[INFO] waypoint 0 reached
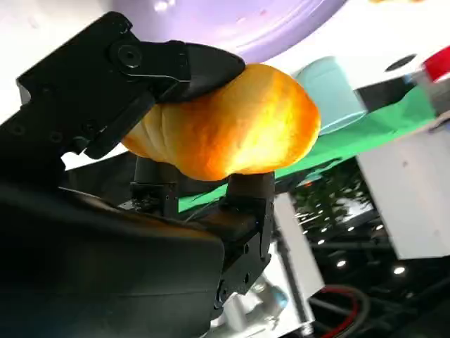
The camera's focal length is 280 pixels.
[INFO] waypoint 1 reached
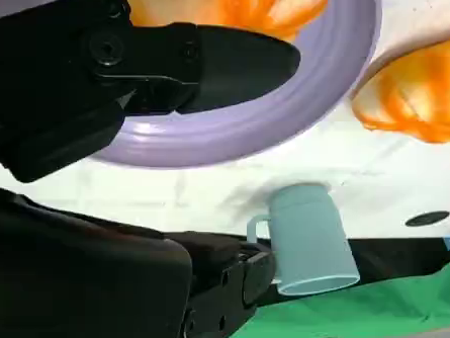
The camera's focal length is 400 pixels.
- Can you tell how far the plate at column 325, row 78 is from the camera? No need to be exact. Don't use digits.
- twenty-four centimetres
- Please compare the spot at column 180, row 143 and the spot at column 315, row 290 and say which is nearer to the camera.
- the spot at column 180, row 143
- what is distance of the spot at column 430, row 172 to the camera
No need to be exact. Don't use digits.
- forty-two centimetres
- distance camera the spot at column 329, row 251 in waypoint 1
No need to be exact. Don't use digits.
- thirty-eight centimetres
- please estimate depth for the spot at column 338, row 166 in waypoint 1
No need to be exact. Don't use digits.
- thirty-eight centimetres
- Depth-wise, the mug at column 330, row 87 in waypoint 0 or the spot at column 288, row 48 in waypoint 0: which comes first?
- the spot at column 288, row 48 in waypoint 0
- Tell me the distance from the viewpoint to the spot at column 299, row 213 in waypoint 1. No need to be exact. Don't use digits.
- forty centimetres
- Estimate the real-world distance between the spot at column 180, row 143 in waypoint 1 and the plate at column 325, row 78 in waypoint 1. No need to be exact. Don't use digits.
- eleven centimetres
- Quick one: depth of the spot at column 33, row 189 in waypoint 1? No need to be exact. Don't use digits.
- thirty-five centimetres
